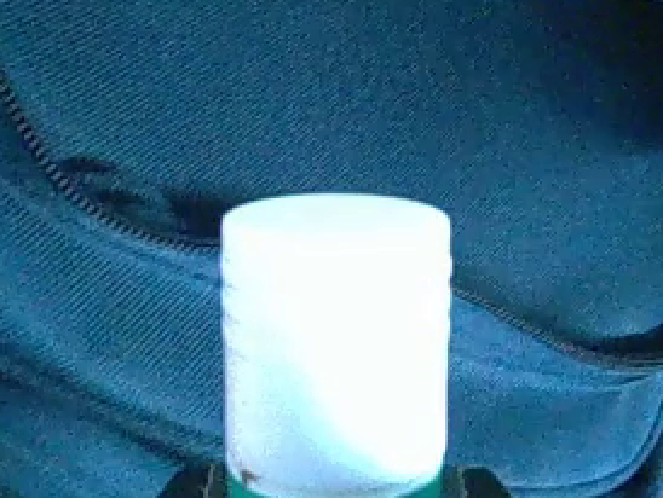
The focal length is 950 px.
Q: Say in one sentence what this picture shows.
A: A bright white, cylindrical cap-like object stands in front of blue fabric with a zipper running across it.
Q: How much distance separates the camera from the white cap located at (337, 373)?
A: 3.1 in
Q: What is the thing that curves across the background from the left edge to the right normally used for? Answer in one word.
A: Fastening
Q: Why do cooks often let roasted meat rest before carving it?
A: Resting helps the meat keep more of its juices when it is cut.
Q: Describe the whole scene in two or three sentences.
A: A white, rounded cylinder with a flat top and a bit of green at its base stands at the bottom centre, so brightly lit that much of its surface is washed out. Behind it is blue woven fabric with a zipper curving across it. Small dark parts, probably the gripper's fingers, show on either side of the cylinder at the bottom edge.
